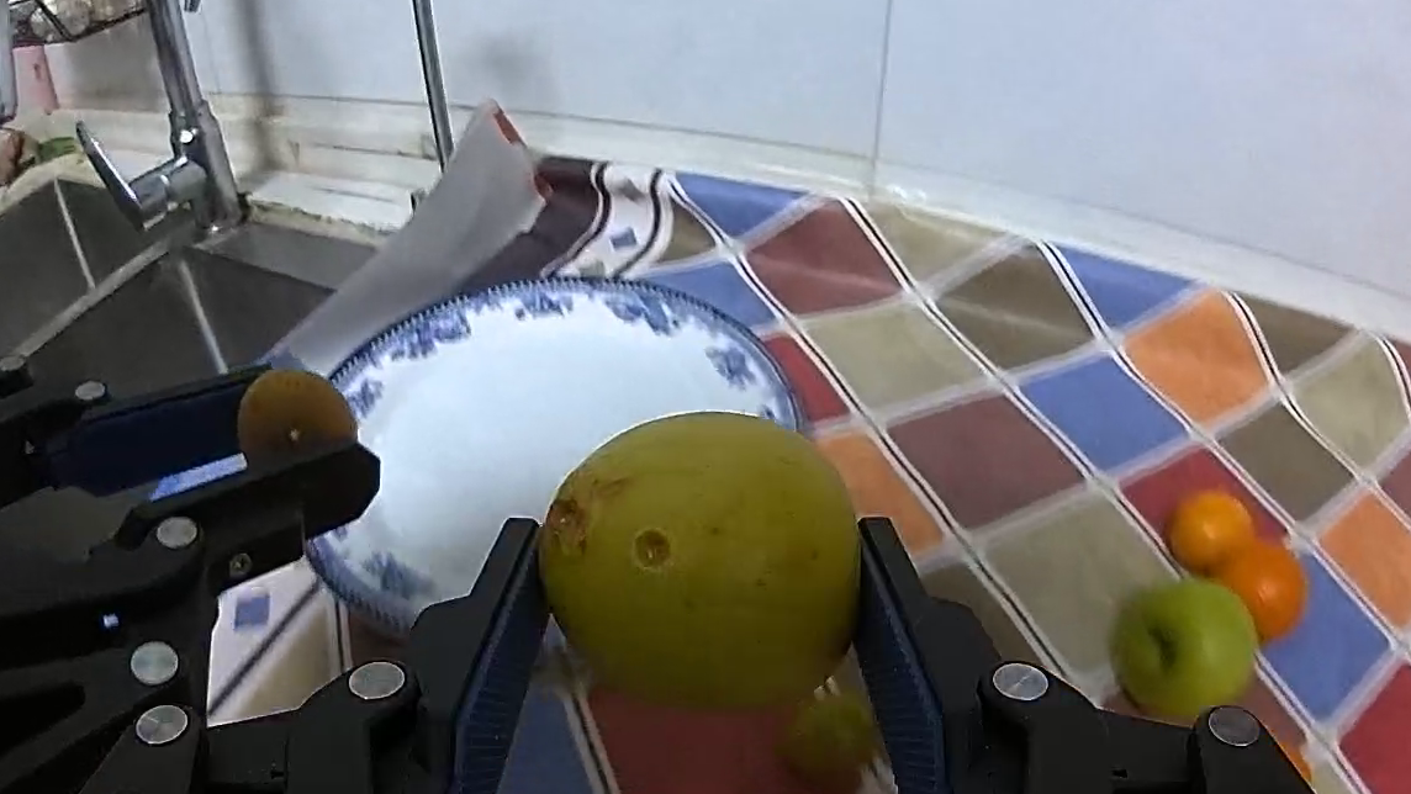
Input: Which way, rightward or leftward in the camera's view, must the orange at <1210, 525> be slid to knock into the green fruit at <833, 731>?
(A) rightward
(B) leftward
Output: (B) leftward
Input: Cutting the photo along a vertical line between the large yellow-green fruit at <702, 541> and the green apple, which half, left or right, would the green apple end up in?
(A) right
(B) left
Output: (A) right
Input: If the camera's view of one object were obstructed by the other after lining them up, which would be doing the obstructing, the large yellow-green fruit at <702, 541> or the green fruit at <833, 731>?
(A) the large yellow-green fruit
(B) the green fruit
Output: (A) the large yellow-green fruit
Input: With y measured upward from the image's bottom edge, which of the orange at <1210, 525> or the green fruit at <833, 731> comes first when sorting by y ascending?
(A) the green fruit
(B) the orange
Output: (A) the green fruit
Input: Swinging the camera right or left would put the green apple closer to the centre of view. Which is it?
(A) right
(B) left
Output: (A) right
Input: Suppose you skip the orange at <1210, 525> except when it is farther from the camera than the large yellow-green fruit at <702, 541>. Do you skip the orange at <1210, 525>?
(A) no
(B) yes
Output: (A) no
